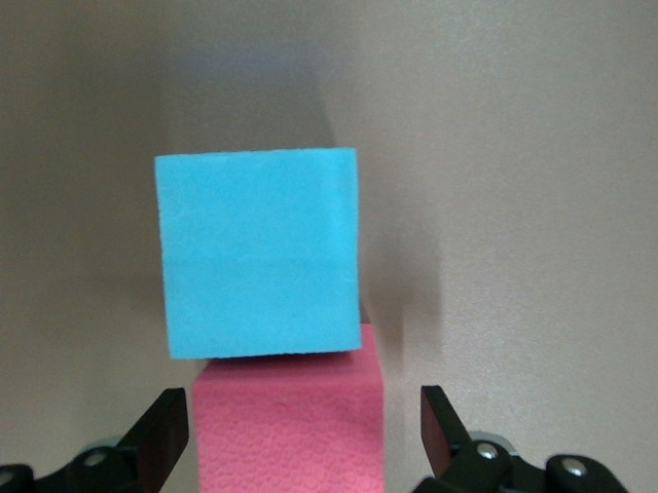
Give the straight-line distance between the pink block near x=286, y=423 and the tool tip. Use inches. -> 1.8
